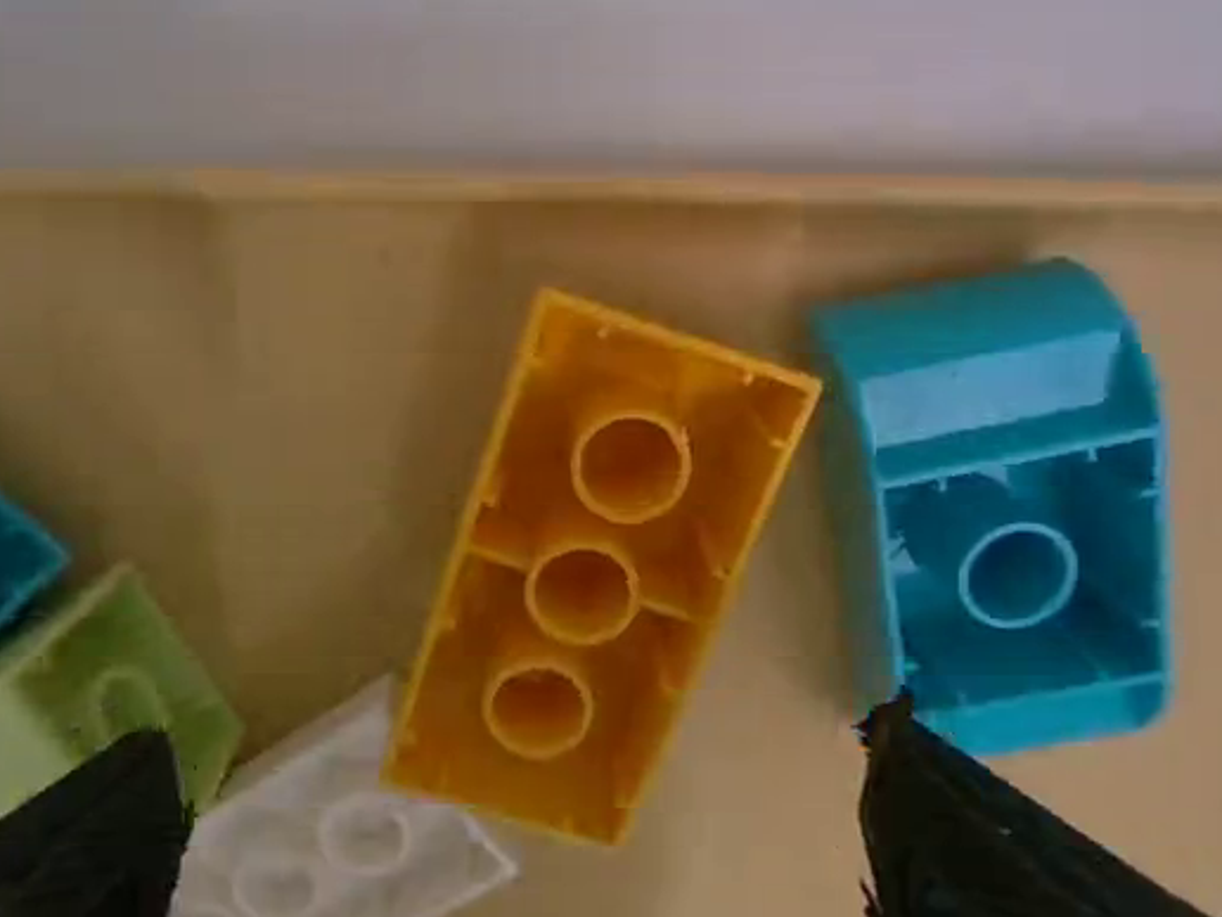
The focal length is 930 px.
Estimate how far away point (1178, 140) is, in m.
0.12
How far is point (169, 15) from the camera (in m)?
0.12
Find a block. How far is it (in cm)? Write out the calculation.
Pixel: (642, 446)
Edge pixels: (517, 818), (680, 336)
Size in the image = √((680 - 517)² + (818 - 336)²) = 509 px
True size ≈ 6.4 cm
Depth = focal length × true size / size in the image = 930 × 6.4 / 509 = 11.7 cm
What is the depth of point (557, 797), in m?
0.12
